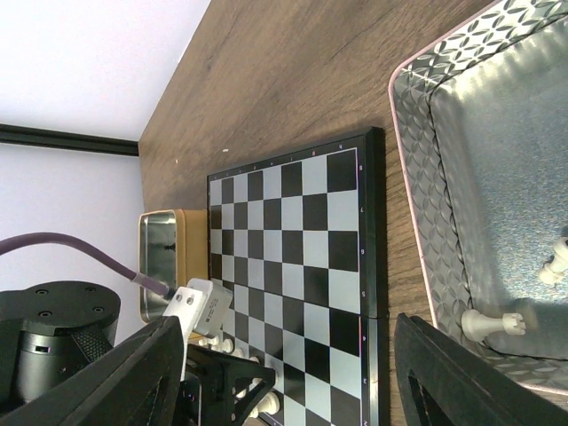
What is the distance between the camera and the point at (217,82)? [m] 0.492 m
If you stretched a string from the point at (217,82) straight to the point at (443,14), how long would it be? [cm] 33.4 cm
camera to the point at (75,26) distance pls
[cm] 53.1 cm
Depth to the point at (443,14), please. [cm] 22.8 cm
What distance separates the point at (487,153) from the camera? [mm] 202 mm
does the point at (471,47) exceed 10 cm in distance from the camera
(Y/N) Y
